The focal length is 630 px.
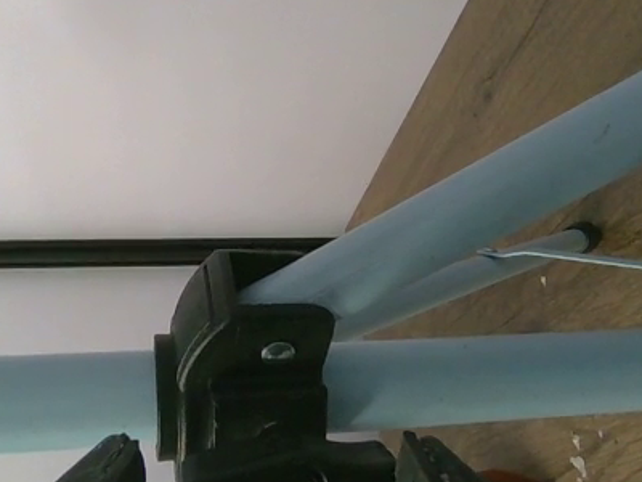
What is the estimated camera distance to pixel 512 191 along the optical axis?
0.359 feet

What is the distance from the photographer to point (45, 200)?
0.720 m

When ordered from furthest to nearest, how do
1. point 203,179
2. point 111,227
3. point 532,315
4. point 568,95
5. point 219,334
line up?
point 111,227 → point 203,179 → point 532,315 → point 568,95 → point 219,334

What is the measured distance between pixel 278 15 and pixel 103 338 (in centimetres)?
47.8

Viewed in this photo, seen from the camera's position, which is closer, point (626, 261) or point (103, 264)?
point (626, 261)

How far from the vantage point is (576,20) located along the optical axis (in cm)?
41.7

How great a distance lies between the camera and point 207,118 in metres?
0.638

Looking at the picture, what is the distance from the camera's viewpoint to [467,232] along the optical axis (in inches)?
4.30

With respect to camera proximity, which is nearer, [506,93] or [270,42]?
[506,93]

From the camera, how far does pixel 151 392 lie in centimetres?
11.6

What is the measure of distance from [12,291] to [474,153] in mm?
606

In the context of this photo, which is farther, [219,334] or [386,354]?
[386,354]

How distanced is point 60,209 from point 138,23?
315 millimetres

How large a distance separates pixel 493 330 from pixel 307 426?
42.7cm

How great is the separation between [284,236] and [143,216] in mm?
204

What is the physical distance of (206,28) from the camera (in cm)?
53.5

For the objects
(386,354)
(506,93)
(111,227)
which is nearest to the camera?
(386,354)

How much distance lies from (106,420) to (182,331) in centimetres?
2.3

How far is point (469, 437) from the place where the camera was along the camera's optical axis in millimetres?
551

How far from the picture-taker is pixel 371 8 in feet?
1.791

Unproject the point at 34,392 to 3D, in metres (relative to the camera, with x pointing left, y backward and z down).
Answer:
(0.053, -0.112, 0.028)

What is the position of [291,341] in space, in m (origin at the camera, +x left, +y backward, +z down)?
(0.005, -0.108, 0.017)

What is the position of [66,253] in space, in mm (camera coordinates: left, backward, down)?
(339, -806, 16)
